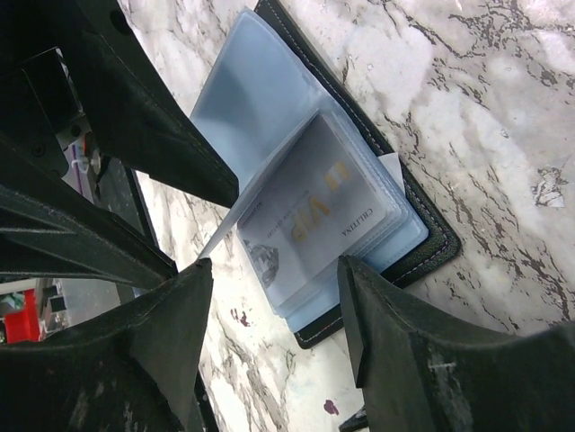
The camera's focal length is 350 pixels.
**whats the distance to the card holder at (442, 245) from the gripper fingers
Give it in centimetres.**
Approximately 6.5 centimetres

